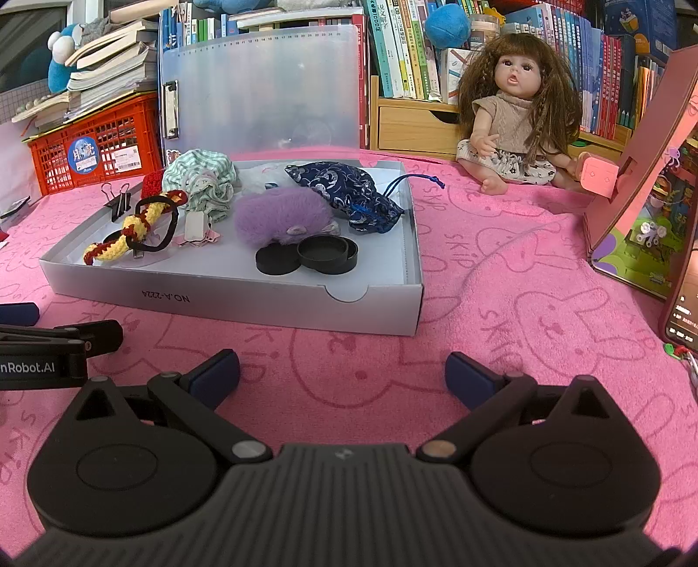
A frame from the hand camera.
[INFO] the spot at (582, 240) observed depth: 0.26 m
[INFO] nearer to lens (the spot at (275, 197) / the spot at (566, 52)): the spot at (275, 197)
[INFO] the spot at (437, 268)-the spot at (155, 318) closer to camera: the spot at (155, 318)
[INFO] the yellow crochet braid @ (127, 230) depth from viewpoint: 0.21 m
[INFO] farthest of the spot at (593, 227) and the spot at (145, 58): the spot at (145, 58)
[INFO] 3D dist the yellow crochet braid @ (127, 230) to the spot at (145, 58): 0.37 m
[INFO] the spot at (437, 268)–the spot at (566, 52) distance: 0.52 m
